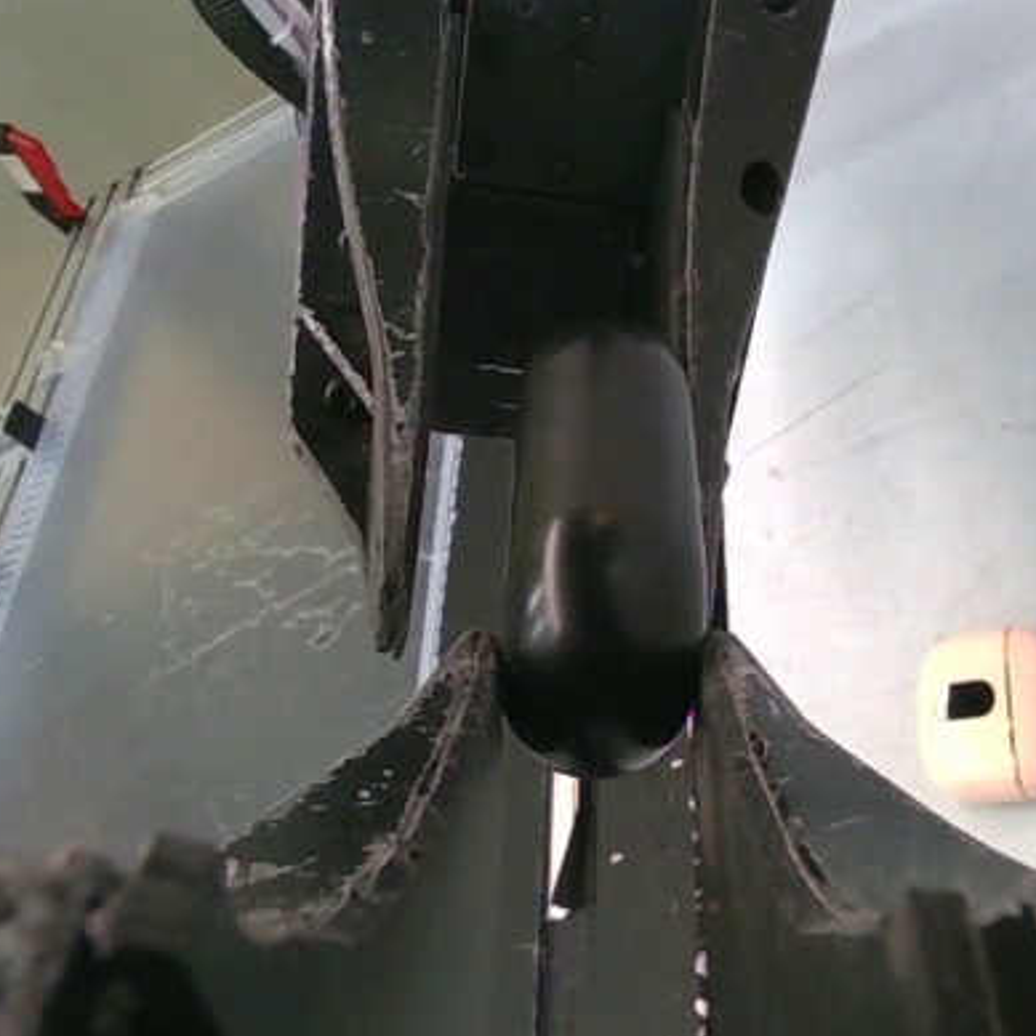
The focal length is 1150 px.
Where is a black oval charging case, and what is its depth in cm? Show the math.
Pixel: (605, 552)
Opposite edges: (512, 544), (703, 559)
Span in pixels = √((703 - 512)² + (559 - 544)²) = 192 px
True span ≈ 2.2 cm
Distance from the camera = focal length × true span / span in pixels = 1150 × 2.2 / 192 = 13.2 cm
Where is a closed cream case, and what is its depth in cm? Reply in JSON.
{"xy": [997, 715], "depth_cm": 33.5}
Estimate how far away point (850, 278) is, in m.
0.494
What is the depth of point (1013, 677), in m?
0.339
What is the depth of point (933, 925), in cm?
4.1
